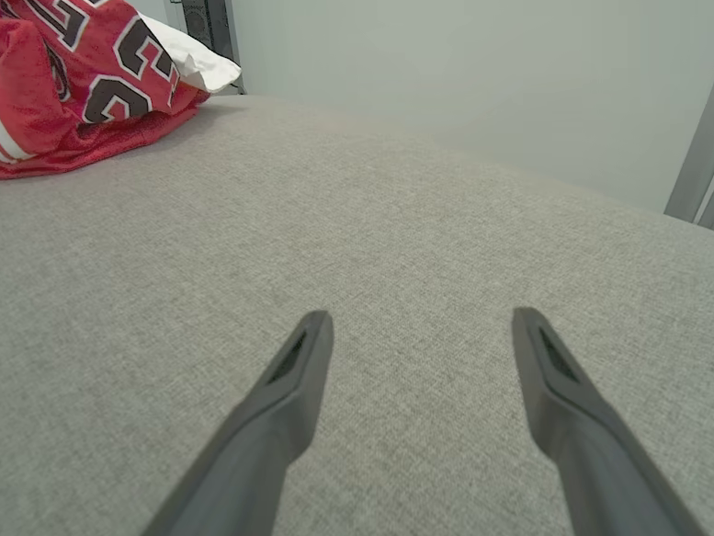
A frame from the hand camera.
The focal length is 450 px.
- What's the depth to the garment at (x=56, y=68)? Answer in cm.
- Approximately 32.2 cm
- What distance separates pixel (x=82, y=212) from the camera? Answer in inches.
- Approximately 11.0 in
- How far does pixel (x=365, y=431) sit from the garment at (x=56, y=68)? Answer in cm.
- Approximately 32.6 cm
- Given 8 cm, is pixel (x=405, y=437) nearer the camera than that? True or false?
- False
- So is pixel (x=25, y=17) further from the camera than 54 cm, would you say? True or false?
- False
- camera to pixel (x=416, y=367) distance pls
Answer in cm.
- Approximately 16.5 cm
